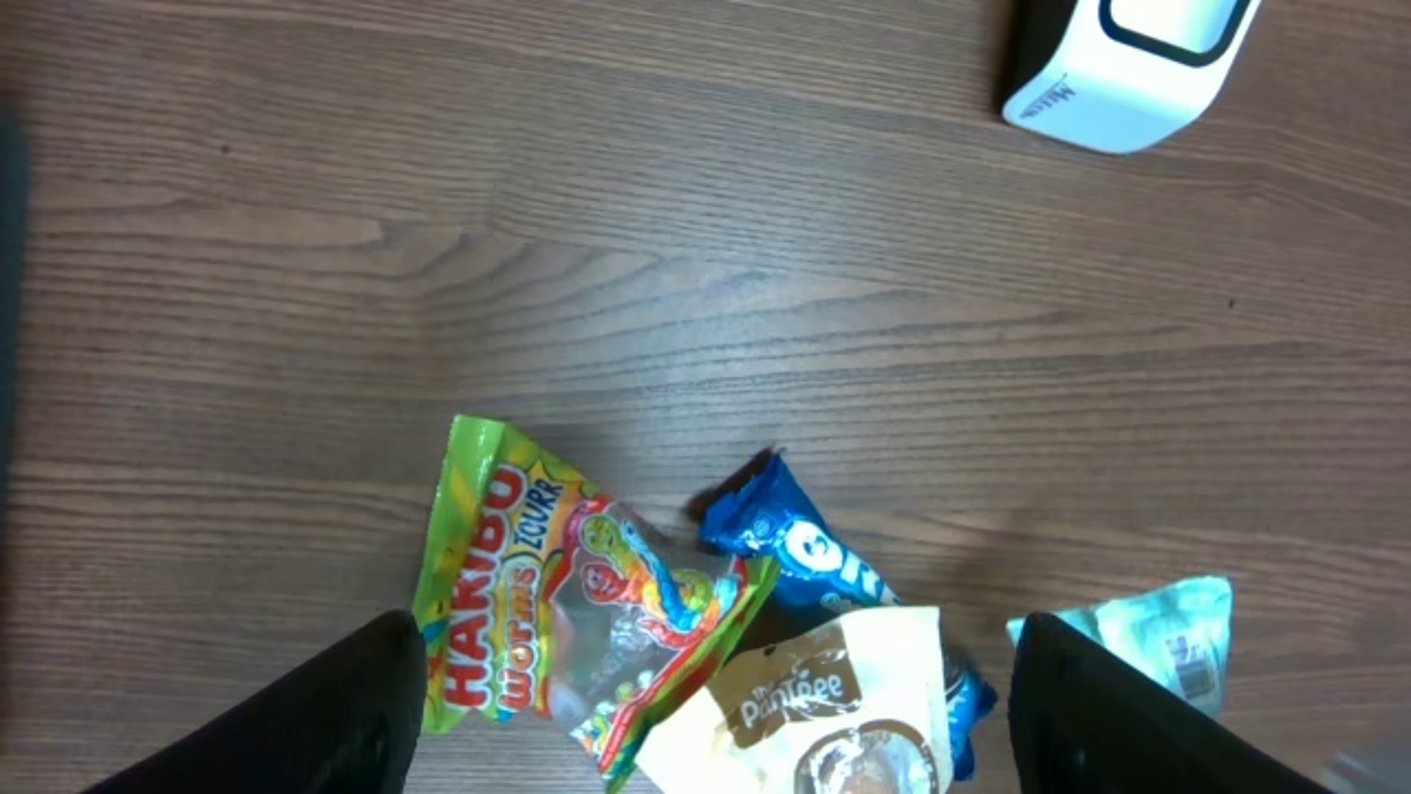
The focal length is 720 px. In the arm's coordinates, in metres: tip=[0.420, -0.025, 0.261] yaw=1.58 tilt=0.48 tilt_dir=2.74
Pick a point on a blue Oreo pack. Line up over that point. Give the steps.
Blue Oreo pack: pixel (761, 519)
Spot straight below the gripper: (595, 455)
Offset right in the picture ≈ 0.078 m
Offset up in the picture ≈ -0.028 m
Picture right, in the arm's axes = (cos(yaw), sin(yaw)) = (cos(1.58), sin(1.58)) = (-0.009, 1.000)
Picture up, in the arm's axes = (-sin(yaw), cos(yaw)) = (-1.000, -0.009)
Move = offset right × picture right + offset up × picture up = 0.078 × (-0.009, 1.000) + (-0.028) × (-1.000, -0.009) = (0.027, 0.078) m
Goal = tip + move = (0.420, -0.025) + (0.027, 0.078) = (0.447, 0.053) m
Length of the move = √(0.027² + 0.078²) = 0.083 m
Lined up to begin with (within 0.02 m)? 0.083 ≥ 0.02, so no
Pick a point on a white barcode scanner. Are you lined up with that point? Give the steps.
White barcode scanner: pixel (1125, 62)
Spot straight below the gripper: (595, 455)
Offset right in the picture ≈ 0.242 m
Offset up in the picture ≈ 0.192 m
Picture right, in the arm's axes = (cos(yaw), sin(yaw)) = (cos(1.58), sin(1.58)) = (-0.009, 1.000)
Picture up, in the arm's axes = (-sin(yaw), cos(yaw)) = (-1.000, -0.009)
Move = offset right × picture right + offset up × picture up = 0.242 × (-0.009, 1.000) + 0.192 × (-1.000, -0.009) = (-0.194, 0.240) m
Goal = tip + move = (0.420, -0.025) + (-0.194, 0.240) = (0.226, 0.215) m
Length of the move = √((-0.194)² + 0.240²) = 0.309 m
Lined up (within 0.02 m)? 0.309 ≥ 0.02, so no
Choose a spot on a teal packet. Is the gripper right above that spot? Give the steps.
Teal packet: pixel (1162, 629)
Spot straight below the gripper: (595, 455)
Offset right in the picture ≈ 0.219 m
Offset up in the picture ≈ -0.060 m
Picture right, in the arm's axes = (cos(yaw), sin(yaw)) = (cos(1.58), sin(1.58)) = (-0.009, 1.000)
Picture up, in the arm's axes = (-sin(yaw), cos(yaw)) = (-1.000, -0.009)
Move = offset right × picture right + offset up × picture up = 0.219 × (-0.009, 1.000) + (-0.060) × (-1.000, -0.009) = (0.058, 0.220) m
Goal = tip + move = (0.420, -0.025) + (0.058, 0.220) = (0.478, 0.195) m
Length of the move = √(0.058² + 0.220²) = 0.228 m
Lined up (within 0.02 m)? 0.228 ≥ 0.02, so no
